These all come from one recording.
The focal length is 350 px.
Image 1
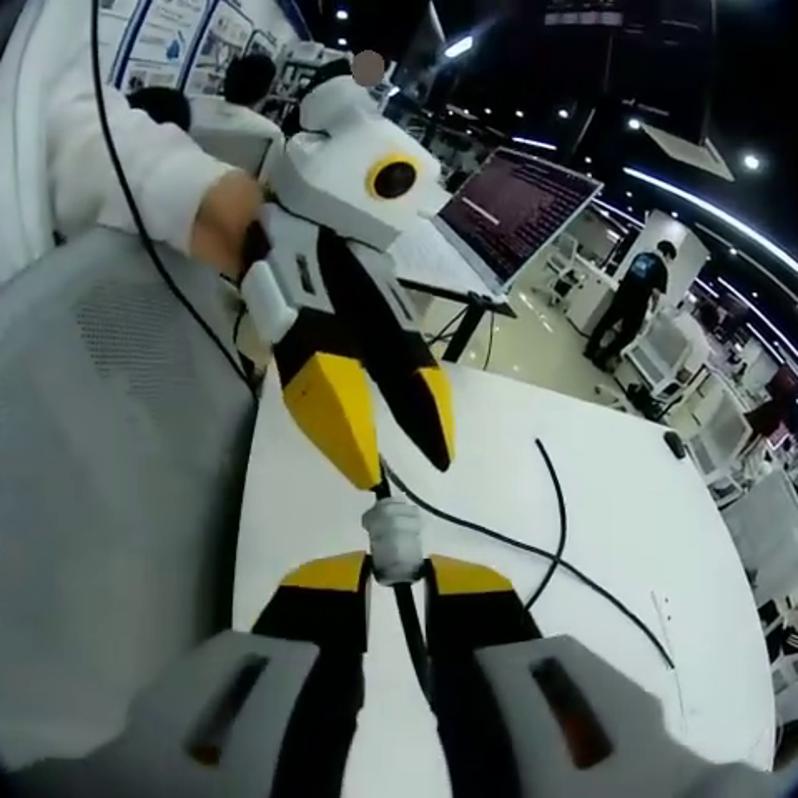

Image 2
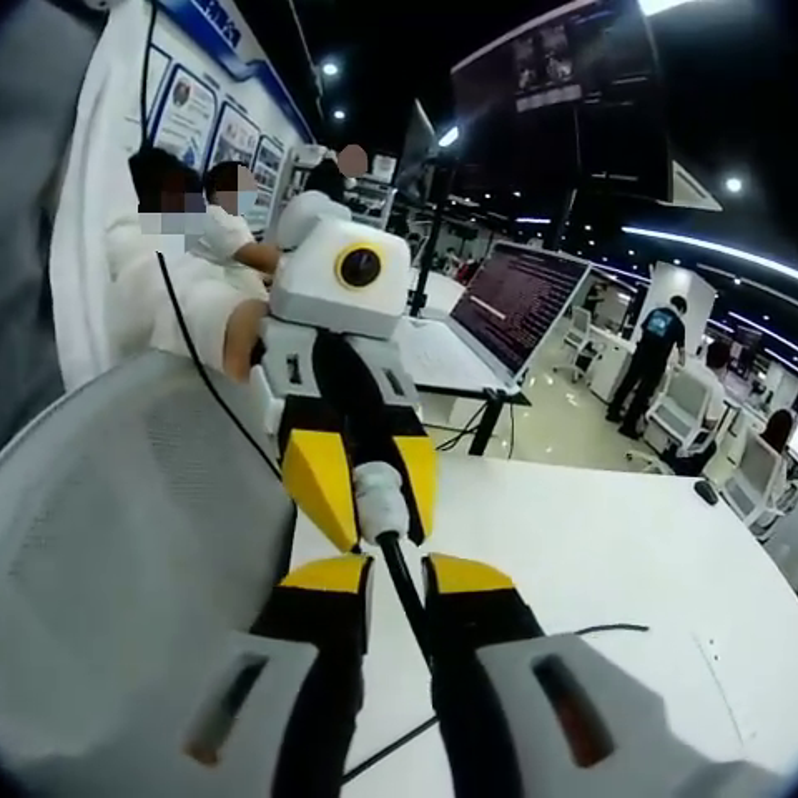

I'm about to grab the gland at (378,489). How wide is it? About 18 millimeters.
